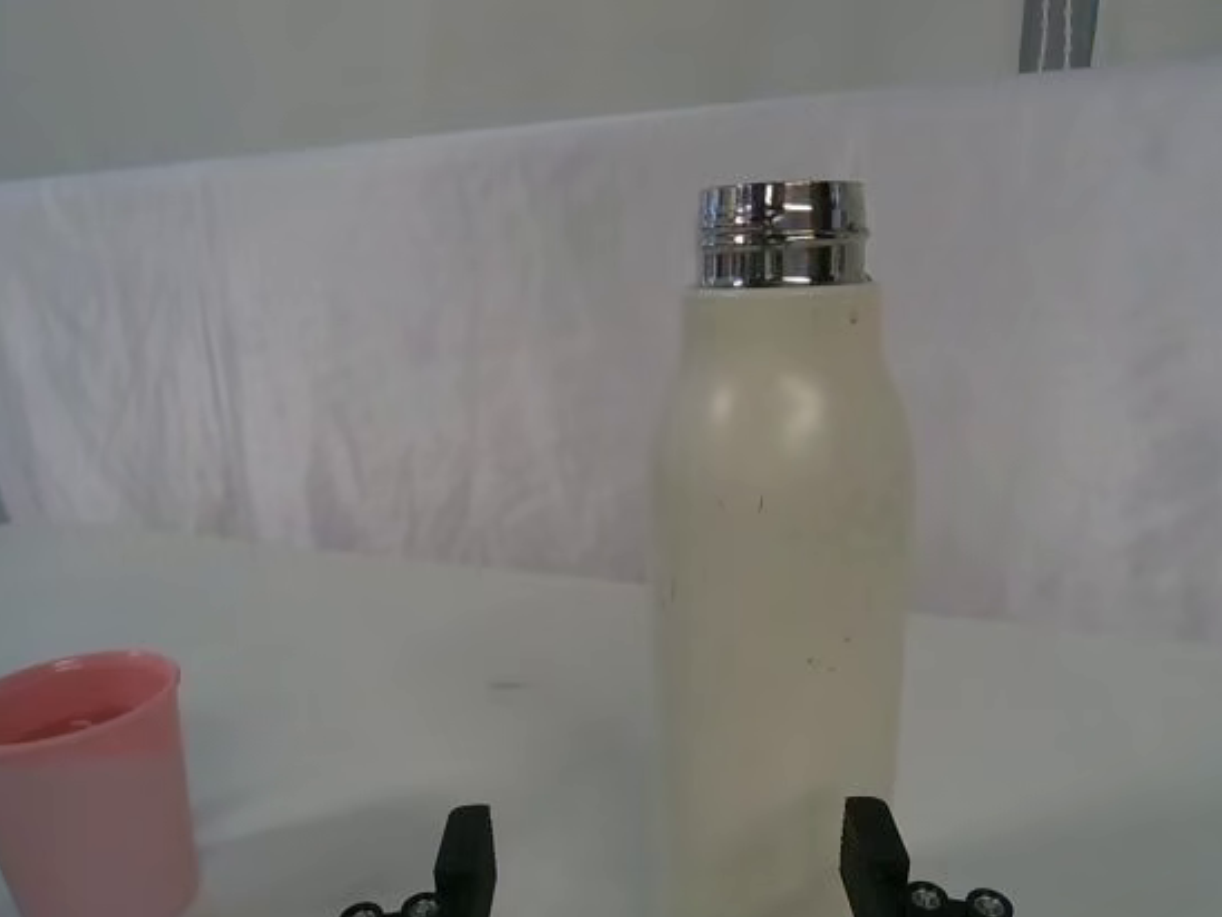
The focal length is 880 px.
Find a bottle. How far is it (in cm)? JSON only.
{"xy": [783, 507], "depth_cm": 19.9}
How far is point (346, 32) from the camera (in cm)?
89.2
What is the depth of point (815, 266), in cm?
19.9
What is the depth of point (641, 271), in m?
0.60
